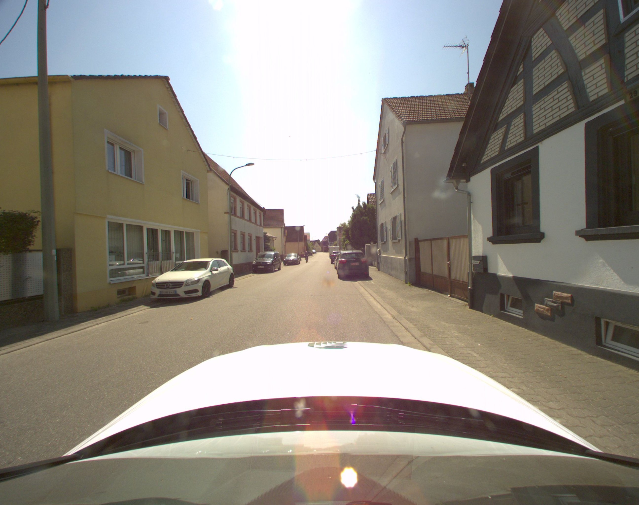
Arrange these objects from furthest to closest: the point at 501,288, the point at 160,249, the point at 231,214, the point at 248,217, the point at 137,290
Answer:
the point at 248,217
the point at 231,214
the point at 160,249
the point at 137,290
the point at 501,288

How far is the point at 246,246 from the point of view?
21.6 meters

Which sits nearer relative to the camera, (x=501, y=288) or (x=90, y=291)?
(x=501, y=288)

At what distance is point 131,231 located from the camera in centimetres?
943

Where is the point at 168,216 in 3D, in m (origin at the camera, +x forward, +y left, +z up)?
(10.87, 7.04, 1.56)

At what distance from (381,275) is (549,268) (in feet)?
32.7

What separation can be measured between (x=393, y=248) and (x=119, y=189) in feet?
39.0

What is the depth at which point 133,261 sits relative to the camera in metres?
9.44

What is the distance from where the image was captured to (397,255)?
39.7 ft

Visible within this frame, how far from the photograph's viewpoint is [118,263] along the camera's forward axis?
872 centimetres

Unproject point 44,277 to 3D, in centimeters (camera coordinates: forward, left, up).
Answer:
(672, 785, -73)

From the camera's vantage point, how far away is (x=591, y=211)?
10.6 feet

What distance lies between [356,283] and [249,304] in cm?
584

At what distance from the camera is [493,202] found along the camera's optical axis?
506 cm

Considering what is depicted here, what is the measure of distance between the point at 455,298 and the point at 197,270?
29.4ft

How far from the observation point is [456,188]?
6.30 m

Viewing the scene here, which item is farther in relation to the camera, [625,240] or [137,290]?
[137,290]

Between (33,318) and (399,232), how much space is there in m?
12.3

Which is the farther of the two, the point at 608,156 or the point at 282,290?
the point at 282,290

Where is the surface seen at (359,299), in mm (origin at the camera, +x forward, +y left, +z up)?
(7565, -1130, -1520)

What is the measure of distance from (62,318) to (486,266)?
34.6ft

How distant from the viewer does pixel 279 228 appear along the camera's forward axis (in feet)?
156

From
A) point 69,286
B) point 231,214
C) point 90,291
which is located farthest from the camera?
point 231,214
